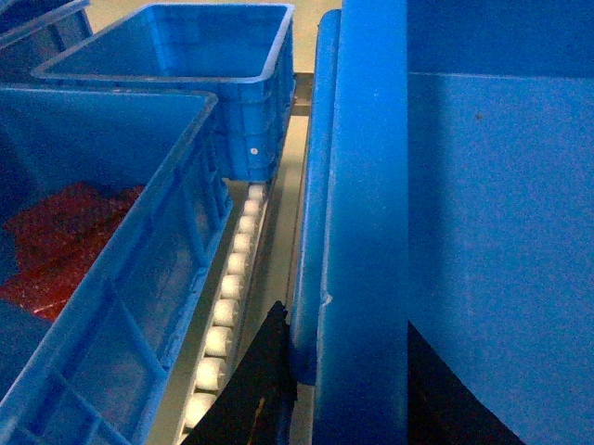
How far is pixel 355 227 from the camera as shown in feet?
0.237

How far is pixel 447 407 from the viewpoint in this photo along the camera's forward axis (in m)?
0.066

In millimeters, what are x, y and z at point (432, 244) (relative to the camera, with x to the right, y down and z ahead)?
(78, 8, 231)

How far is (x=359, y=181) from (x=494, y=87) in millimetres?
265

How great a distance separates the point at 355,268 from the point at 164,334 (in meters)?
0.326

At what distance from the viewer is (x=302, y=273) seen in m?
0.081

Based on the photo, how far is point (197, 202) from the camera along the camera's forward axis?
0.409 m

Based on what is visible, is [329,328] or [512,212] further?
[512,212]

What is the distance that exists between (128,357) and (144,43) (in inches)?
29.50

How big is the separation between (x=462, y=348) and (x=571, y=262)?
0.292 ft

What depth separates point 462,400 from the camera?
0.221 feet

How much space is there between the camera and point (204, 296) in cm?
46.9

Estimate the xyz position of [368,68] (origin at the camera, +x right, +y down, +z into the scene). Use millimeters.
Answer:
(14, -38, 86)

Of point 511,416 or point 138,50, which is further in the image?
point 138,50

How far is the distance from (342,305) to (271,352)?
0.019m

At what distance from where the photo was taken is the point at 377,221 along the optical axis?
0.072 meters

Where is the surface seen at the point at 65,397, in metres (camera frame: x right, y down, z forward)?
(-0.137, 0.095, 0.210)

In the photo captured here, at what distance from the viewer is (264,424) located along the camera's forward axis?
0.211 feet

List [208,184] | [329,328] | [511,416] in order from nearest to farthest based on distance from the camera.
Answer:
1. [329,328]
2. [511,416]
3. [208,184]

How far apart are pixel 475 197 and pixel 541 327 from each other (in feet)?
0.285

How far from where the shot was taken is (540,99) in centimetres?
27.5

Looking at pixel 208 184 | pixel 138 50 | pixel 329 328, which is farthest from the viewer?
pixel 138 50

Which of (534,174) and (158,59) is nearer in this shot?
(534,174)
